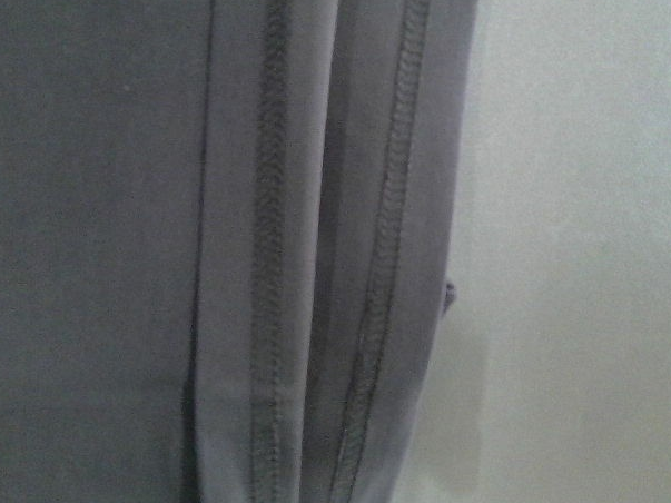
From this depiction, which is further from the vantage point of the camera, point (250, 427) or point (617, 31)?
point (617, 31)

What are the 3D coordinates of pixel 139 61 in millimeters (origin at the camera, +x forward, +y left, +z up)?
(124, 47, 46)

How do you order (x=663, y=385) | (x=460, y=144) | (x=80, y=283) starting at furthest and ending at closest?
(x=663, y=385) → (x=460, y=144) → (x=80, y=283)

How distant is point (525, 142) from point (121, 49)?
112mm

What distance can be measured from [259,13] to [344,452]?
0.389 ft

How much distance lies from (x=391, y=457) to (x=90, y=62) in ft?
0.433

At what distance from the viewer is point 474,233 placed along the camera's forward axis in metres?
0.152

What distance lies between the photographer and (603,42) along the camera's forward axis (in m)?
0.155

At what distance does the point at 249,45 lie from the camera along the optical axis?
12.6 cm

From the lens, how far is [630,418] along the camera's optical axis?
17.5 centimetres

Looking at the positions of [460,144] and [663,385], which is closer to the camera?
[460,144]

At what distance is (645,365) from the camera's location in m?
0.174

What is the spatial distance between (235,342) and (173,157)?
4.9cm

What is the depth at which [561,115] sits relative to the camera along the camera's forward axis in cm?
15.4

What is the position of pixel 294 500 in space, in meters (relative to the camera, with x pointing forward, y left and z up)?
(0.143, 0.011, -0.069)

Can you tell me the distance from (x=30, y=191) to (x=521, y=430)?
15.6 centimetres

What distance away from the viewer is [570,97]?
0.154 meters

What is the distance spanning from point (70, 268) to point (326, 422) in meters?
0.079

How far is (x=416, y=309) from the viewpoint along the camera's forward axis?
0.143 m

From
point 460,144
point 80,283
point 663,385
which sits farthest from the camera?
point 663,385

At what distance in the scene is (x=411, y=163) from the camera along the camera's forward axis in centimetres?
13.9

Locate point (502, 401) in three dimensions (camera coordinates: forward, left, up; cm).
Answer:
(16.1, -5.2, -4.7)

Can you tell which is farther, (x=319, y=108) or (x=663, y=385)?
(x=663, y=385)
